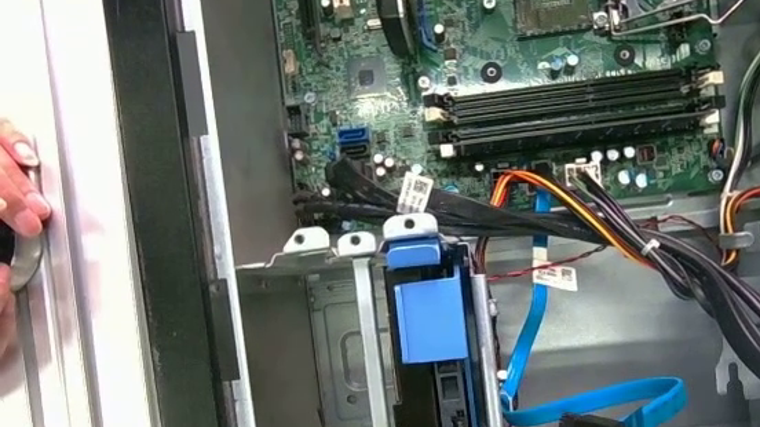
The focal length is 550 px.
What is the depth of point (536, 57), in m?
0.312
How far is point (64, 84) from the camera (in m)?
0.347
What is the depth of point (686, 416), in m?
0.333
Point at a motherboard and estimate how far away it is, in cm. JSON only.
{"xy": [450, 70], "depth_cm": 31.5}
